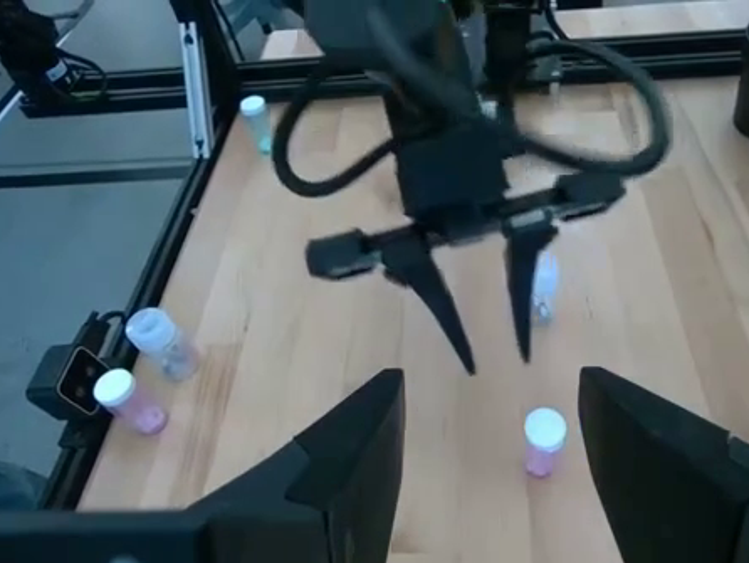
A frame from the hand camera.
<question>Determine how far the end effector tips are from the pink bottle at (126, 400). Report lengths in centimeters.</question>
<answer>Close to 37.6 cm.</answer>
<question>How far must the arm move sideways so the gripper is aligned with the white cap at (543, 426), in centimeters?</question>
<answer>Estimate: 5.1 cm to the right.</answer>
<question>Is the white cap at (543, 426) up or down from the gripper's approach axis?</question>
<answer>For pointing at the white cap at (543, 426), the required vertical shift in the end effector's frame is down.</answer>
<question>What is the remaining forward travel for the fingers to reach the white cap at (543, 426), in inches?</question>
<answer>7.8 in in the pointing direction.</answer>
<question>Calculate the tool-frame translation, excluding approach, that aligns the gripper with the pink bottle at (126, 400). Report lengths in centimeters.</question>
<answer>It's 24.3 cm to the left and 15.2 cm down in the gripper's frame.</answer>
